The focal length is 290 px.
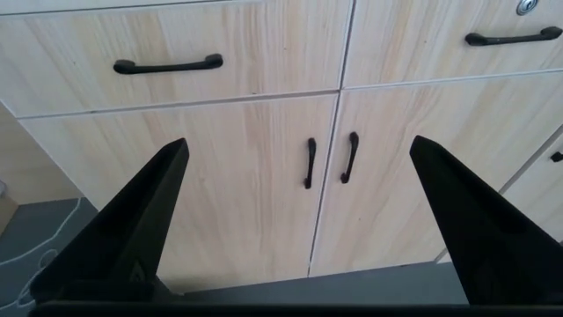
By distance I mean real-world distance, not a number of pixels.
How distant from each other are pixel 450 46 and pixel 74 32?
51.2cm

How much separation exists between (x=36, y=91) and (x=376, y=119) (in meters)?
0.521

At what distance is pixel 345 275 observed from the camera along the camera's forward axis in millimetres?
1023

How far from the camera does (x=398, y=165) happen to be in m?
0.656

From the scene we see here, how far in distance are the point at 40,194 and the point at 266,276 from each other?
1.036 meters

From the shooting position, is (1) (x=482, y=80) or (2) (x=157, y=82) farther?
(1) (x=482, y=80)

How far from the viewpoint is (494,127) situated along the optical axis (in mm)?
581

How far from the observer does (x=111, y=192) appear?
575 mm

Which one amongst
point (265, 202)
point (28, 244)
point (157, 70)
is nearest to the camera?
point (157, 70)

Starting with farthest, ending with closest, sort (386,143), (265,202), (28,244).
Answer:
(28,244) → (265,202) → (386,143)

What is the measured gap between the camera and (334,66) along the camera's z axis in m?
0.430

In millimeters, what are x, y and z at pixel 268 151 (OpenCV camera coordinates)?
(-23, -12, 556)

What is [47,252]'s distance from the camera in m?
1.099

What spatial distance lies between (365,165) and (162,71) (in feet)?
1.471

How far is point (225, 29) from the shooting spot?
357 mm

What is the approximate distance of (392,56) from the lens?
44.2 cm

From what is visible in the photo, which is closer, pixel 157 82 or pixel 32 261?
pixel 157 82

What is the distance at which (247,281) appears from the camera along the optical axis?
3.653 feet

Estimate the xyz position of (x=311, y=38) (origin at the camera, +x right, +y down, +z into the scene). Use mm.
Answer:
(42, -161, 388)

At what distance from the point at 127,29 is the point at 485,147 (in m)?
0.700

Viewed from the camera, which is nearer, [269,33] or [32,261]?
[269,33]

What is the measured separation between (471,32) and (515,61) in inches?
4.64

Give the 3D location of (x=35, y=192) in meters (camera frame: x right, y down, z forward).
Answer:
(-1.066, 0.150, 1.244)
